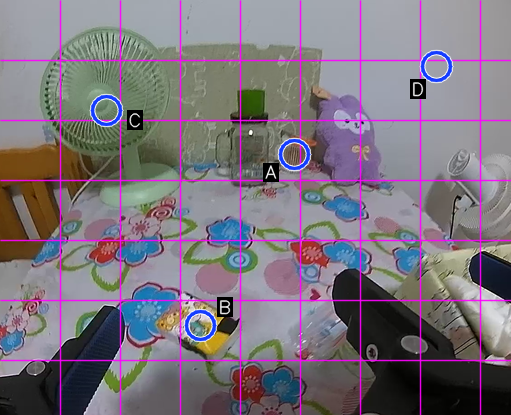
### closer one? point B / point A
point B

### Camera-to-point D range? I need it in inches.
24.0

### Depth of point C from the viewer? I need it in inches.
14.1

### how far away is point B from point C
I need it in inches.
12.8

